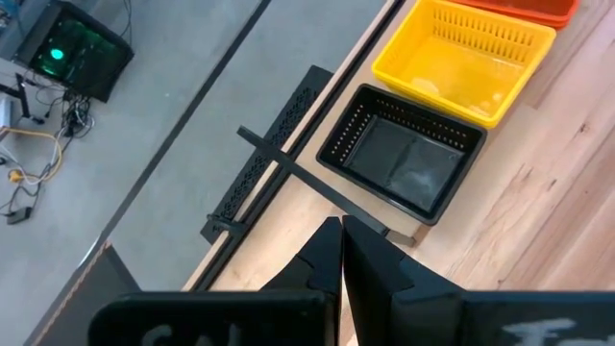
What is the Euclidean distance between the surface at (233, 244) and the surface at (499, 251)? [inches] Answer in a sentence. -> I'd say 15 in.
Estimate, in the real 3D scene, the distance from the surface at (544, 259) to the surface at (397, 139). [inches] Tell me briefly. -> About 9 in, straight-line.
the depth at the surface at (544, 259)? [inches] Tell me briefly. -> Maybe 14 in.
Distance from camera to the surface at (270, 59) minus distance to the surface at (233, 244): what is it? [inches] Tell me briefly. -> Estimated 51 in.
camera to the surface at (591, 284) distance pls
[inches] Tell me briefly. -> Close to 13 in.
Give me the depth of the surface at (555, 163). [inches] Answer in a sentence. -> Its depth is about 15 in.
Say the depth of the surface at (397, 139). [inches] Tell me briefly. -> Around 16 in.
At what distance from the camera does the surface at (499, 251) appear? [inches] Tell me briefly. -> Looks like 15 in.
